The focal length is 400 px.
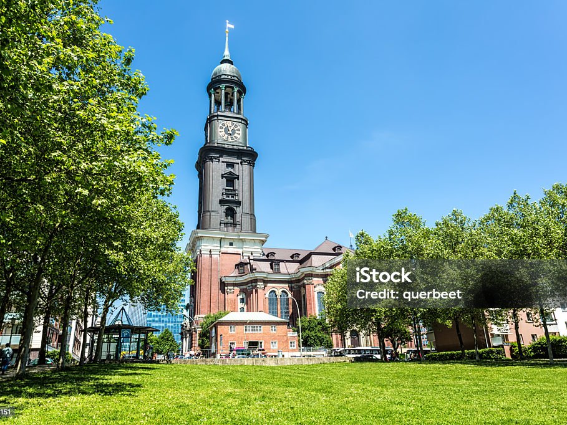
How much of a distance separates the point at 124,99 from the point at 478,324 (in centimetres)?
3127

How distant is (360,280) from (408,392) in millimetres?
22942

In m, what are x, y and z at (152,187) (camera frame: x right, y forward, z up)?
(-5.15, 15.73, 0.99)

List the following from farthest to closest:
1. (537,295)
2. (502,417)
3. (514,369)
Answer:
(537,295)
(514,369)
(502,417)

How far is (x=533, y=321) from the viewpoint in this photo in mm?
30909

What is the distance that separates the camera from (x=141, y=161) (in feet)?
47.5

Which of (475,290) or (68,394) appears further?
(475,290)

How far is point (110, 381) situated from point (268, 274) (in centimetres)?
5666

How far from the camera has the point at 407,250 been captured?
34.6 metres

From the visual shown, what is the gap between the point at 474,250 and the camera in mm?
34682

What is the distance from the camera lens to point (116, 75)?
53.6 feet

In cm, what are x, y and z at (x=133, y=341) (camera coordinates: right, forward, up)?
(-1737, 4644, -1502)

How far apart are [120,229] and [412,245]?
24.7 metres

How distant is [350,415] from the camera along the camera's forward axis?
378 inches

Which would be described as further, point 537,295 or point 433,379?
point 537,295

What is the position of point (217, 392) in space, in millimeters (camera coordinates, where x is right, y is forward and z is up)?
(-2217, 13410, -6032)

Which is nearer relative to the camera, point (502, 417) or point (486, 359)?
point (502, 417)

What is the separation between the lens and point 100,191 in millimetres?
14601

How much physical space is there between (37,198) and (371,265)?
27478 mm

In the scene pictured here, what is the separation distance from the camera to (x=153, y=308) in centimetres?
3800

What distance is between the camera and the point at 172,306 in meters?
38.2

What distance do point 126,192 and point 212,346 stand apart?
122 ft

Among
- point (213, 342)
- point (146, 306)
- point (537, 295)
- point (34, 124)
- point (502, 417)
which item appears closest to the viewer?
point (502, 417)
